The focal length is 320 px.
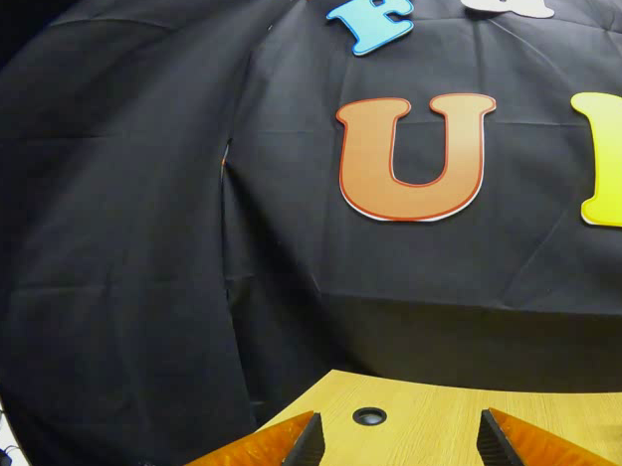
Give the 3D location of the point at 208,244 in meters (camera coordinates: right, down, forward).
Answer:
(-0.208, 0.019, 0.613)

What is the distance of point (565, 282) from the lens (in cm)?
38.2

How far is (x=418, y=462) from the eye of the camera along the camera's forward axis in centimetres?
25.2

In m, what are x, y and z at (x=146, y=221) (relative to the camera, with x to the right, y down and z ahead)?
(-0.314, -0.039, 0.541)

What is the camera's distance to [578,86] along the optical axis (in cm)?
38.5

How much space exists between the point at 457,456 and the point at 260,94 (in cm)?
83.9

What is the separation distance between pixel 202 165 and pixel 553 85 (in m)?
0.715

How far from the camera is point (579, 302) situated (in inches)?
14.22

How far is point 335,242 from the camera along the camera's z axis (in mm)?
583

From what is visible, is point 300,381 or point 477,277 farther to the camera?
point 300,381

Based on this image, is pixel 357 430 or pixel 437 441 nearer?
pixel 437 441

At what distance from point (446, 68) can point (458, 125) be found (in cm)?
18.3

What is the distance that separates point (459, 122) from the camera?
0.518 m

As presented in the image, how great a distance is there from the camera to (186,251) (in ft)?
1.912

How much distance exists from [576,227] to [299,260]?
509 millimetres

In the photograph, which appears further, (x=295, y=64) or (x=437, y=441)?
(x=295, y=64)

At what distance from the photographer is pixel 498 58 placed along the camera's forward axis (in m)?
0.495

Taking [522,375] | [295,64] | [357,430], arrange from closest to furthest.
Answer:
[357,430]
[522,375]
[295,64]

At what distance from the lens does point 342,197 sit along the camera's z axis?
1.937 feet

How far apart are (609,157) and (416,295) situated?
463 millimetres

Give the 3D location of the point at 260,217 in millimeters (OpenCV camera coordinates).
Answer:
(-103, -38, 634)

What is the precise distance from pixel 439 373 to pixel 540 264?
29.1cm

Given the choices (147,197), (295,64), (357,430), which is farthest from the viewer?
(295,64)
